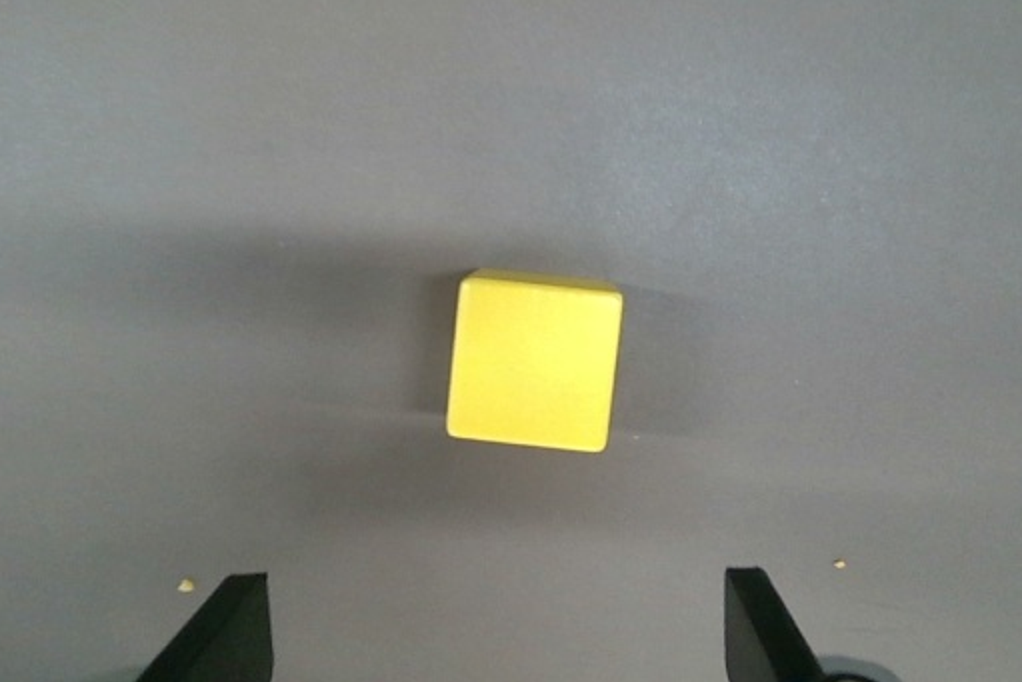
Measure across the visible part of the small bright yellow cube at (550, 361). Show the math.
True span ≈ 4.9 cm
Endpoints: (454, 351), (615, 369)
Span in the image = √((615 − 454)² + (369 − 351)²) = 162 px
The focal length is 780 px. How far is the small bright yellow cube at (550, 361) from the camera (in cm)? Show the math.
Distance = focal length × true span / span in the image = 780 × 4.9 / 162 = 23.6 cm
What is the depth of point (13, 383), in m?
0.28
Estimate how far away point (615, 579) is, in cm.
28.6
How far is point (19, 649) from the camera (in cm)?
29.2
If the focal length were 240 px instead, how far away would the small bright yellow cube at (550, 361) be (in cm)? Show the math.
Distance = focal length × true span / span in the image = 240 × 4.9 / 162 = 7.3 cm
